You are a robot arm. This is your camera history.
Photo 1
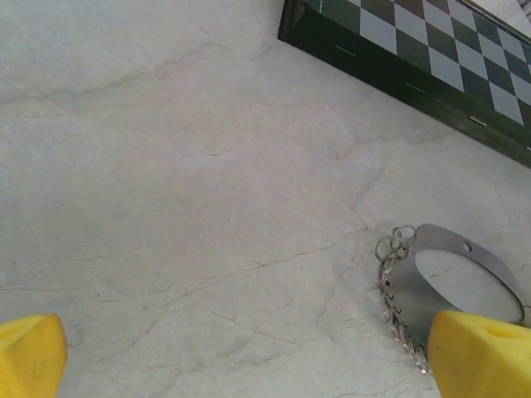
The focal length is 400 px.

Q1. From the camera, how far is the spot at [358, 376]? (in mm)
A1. Approx. 252 mm

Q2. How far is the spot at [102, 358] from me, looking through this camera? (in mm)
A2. Approx. 192 mm

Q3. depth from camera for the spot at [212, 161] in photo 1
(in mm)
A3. Approx. 267 mm

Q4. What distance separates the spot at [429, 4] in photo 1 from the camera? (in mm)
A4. Approx. 430 mm

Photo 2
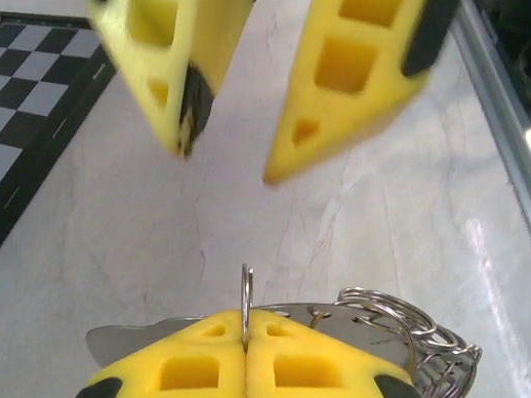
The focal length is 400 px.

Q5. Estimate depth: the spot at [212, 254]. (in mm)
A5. Approx. 317 mm

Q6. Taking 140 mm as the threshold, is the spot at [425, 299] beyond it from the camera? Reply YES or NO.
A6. YES

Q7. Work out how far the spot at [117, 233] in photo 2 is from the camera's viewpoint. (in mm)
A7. Approx. 339 mm

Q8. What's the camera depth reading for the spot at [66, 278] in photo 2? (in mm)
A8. Approx. 325 mm

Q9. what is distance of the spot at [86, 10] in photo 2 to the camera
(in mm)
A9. Approx. 515 mm

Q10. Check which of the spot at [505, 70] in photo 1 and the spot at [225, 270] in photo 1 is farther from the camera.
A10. The spot at [505, 70] in photo 1

